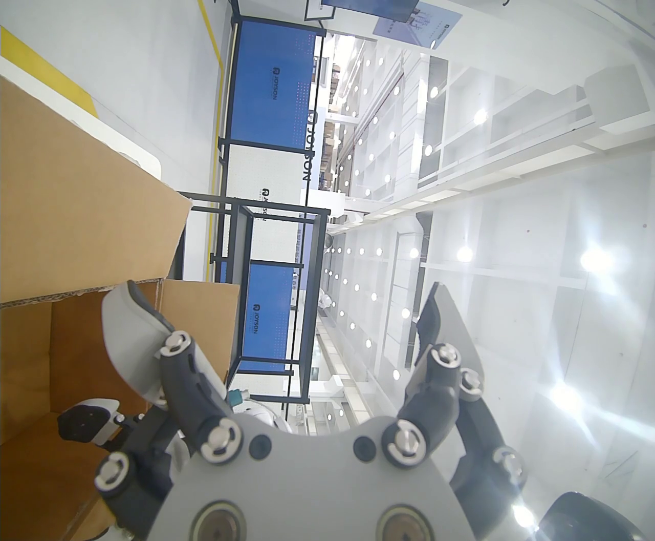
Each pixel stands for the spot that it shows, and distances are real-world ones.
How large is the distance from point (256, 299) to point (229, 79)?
8.626ft

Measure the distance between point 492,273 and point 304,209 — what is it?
4.119 m

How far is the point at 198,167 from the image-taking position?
7.842 feet

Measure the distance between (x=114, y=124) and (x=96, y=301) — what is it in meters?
1.366

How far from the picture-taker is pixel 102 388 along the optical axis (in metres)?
0.339

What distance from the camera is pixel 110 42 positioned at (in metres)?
1.035

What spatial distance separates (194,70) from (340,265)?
17.786ft

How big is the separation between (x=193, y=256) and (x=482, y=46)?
3912mm

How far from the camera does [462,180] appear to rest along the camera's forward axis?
3.884 metres

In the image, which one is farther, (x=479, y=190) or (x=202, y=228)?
(x=479, y=190)

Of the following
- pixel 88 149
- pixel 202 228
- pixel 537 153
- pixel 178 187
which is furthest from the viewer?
pixel 537 153

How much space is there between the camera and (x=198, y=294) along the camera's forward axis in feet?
1.297

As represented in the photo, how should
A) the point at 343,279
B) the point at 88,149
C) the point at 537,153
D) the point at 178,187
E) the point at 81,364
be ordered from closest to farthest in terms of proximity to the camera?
the point at 88,149 → the point at 81,364 → the point at 178,187 → the point at 537,153 → the point at 343,279

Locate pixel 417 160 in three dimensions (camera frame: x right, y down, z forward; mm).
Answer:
(2056, -2266, 4753)

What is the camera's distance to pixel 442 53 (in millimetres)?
2715

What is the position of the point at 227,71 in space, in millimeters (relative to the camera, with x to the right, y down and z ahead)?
(-990, -2373, 2739)

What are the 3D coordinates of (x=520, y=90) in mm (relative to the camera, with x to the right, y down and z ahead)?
(2850, -2533, 3086)

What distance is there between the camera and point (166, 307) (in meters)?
0.371

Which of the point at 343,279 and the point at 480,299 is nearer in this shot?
the point at 480,299

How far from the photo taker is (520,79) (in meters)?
2.766

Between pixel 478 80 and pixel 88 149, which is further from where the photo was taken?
pixel 478 80

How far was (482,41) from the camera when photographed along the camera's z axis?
7.849 feet

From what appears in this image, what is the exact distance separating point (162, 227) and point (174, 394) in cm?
27.7
